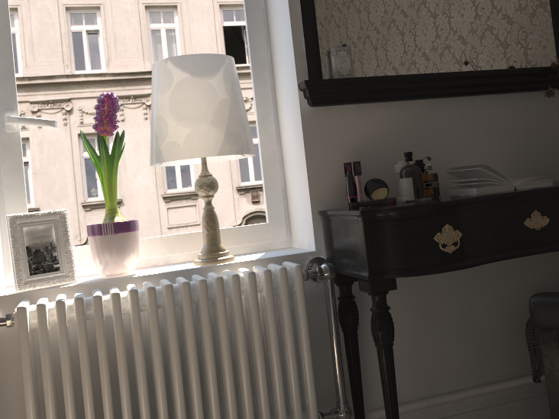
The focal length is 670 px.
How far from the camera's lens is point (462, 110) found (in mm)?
2350

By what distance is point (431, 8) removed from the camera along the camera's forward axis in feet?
7.58

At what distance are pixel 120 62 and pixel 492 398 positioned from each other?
1719 millimetres

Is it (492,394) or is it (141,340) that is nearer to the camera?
(141,340)

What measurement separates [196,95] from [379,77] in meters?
0.61

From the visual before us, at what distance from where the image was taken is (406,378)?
228 cm

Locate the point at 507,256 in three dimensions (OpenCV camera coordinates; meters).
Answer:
(0.66, 0.13, 1.95)

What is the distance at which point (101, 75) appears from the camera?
2.25m

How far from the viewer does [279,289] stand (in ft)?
6.59

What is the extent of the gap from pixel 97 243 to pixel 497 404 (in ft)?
4.78

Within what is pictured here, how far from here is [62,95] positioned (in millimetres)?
2221

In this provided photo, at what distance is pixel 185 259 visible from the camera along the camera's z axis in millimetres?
2347

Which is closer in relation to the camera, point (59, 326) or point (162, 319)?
point (59, 326)

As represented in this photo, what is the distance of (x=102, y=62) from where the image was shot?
226 centimetres

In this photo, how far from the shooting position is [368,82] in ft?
7.16

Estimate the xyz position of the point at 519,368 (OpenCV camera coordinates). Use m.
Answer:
(0.85, 0.56, 2.40)

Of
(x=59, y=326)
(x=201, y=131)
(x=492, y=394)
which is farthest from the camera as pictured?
(x=492, y=394)

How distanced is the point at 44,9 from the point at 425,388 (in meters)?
1.79

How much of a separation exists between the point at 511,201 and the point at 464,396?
2.45 feet

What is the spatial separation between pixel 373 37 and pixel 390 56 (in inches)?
3.6

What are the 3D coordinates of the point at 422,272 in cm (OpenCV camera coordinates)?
(39, 17, 183)

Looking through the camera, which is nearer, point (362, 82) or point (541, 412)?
point (362, 82)

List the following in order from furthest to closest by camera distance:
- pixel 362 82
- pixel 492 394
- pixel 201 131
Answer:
1. pixel 492 394
2. pixel 362 82
3. pixel 201 131
